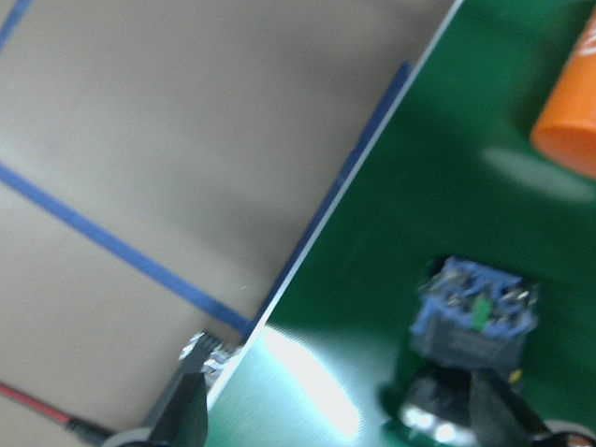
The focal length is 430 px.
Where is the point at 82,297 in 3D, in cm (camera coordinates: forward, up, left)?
(27.1, -4.6, 13.4)

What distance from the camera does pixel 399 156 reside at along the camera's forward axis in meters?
0.184

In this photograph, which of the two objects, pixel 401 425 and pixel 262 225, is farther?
pixel 262 225

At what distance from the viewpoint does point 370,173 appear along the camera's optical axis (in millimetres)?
185

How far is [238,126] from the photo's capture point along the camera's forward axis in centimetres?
26.7

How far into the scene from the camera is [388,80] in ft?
0.849

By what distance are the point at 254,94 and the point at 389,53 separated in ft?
0.278

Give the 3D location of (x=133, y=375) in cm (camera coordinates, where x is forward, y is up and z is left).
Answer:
(26.5, -9.3, 10.1)

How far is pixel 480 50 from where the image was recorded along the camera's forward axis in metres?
0.183

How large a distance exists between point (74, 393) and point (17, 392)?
3.8cm

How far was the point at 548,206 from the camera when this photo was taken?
0.177m

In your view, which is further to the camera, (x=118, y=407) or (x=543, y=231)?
(x=118, y=407)

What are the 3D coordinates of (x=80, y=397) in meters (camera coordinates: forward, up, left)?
(0.268, -0.108, 0.134)

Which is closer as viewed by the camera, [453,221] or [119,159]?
[453,221]

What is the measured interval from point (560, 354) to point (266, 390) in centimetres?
12.1

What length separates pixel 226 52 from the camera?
270 millimetres

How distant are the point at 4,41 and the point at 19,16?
1.9cm

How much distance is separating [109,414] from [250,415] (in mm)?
129

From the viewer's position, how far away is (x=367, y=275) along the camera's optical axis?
183 millimetres

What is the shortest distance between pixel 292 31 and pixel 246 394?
208mm

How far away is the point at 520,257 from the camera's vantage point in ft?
0.581
